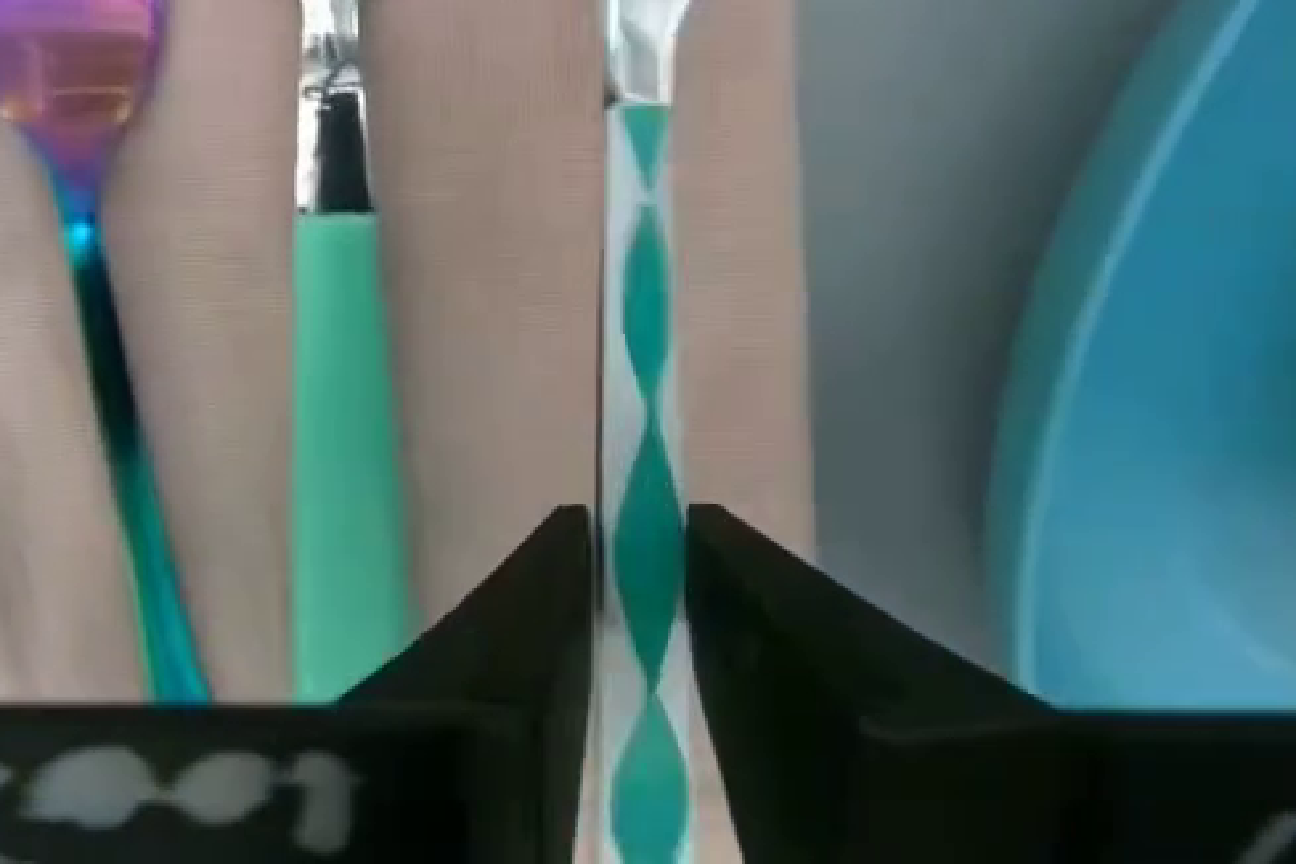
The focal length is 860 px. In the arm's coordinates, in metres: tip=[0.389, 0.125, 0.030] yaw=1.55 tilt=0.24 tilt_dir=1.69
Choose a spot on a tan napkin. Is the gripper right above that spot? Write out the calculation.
Tan napkin: pixel (496, 258)
Going straight down, the gripper lands at: (595, 468)
Offset right in the image ≈ -0.014 m
Offset up in the image ≈ 0.033 m
Image right, in the arm's axes = (cos(yaw), sin(yaw)) = (cos(1.55), sin(1.55)) = (0.021, 1.000)
Image up, in the arm's axes = (-sin(yaw), cos(yaw)) = (-1.000, 0.021)
Move = offset right × image right + offset up × image up = -0.014 × (0.021, 1.000) + 0.033 × (-1.000, 0.021) = (-0.033, -0.013) m
Target = tip + move = (0.389, 0.125) + (-0.033, -0.013) = (0.356, 0.112) m
Length of the move = √((-0.033)² + (-0.013)²) = 0.035 m
Lined up (within 0.02 m)? 0.035 ≥ 0.02, so no
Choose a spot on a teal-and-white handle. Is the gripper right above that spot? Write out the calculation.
Teal-and-white handle: pixel (642, 308)
Going straight down, the gripper lands at: (595, 468)
Offset right in the image ≈ 0.007 m
Offset up in the image ≈ 0.025 m
Image right, in the arm's axes = (cos(yaw), sin(yaw)) = (cos(1.55), sin(1.55)) = (0.021, 1.000)
Image up, in the arm's axes = (-sin(yaw), cos(yaw)) = (-1.000, 0.021)
Move = offset right × image right + offset up × image up = 0.007 × (0.021, 1.000) + 0.025 × (-1.000, 0.021) = (-0.025, 0.008) m
Target = tip + move = (0.389, 0.125) + (-0.025, 0.008) = (0.364, 0.133) m
Length of the move = √((-0.025)² + 0.008²) = 0.026 m
Lined up (within 0.02 m)? 0.026 ≥ 0.02, so no
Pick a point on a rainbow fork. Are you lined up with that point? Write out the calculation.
Rainbow fork: pixel (72, 205)
Going straight down, the gripper lands at: (595, 468)
Offset right in the image ≈ -0.069 m
Offset up in the image ≈ 0.043 m
Image right, in the arm's axes = (cos(yaw), sin(yaw)) = (cos(1.55), sin(1.55)) = (0.021, 1.000)
Image up, in the arm's axes = (-sin(yaw), cos(yaw)) = (-1.000, 0.021)
Move = offset right × image right + offset up × image up = -0.069 × (0.021, 1.000) + 0.043 × (-1.000, 0.021) = (-0.044, -0.068) m
Target = tip + move = (0.389, 0.125) + (-0.044, -0.068) = (0.345, 0.057) m
Length of the move = √((-0.044)² + (-0.068)²) = 0.081 m
Lined up (within 0.02 m)? 0.081 ≥ 0.02, so no
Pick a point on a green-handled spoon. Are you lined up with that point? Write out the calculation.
Green-handled spoon: pixel (343, 308)
Going straight down, the gripper lands at: (595, 468)
Offset right in the image ≈ -0.036 m
Offset up in the image ≈ 0.027 m
Image right, in the arm's axes = (cos(yaw), sin(yaw)) = (cos(1.55), sin(1.55)) = (0.021, 1.000)
Image up, in the arm's axes = (-sin(yaw), cos(yaw)) = (-1.000, 0.021)
Move = offset right × image right + offset up × image up = -0.036 × (0.021, 1.000) + 0.027 × (-1.000, 0.021) = (-0.028, -0.035) m
Target = tip + move = (0.389, 0.125) + (-0.028, -0.035) = (0.361, 0.090) m
Length of the move = √((-0.028)² + (-0.035)²) = 0.045 m
Lined up (within 0.02 m)? 0.045 ≥ 0.02, so no
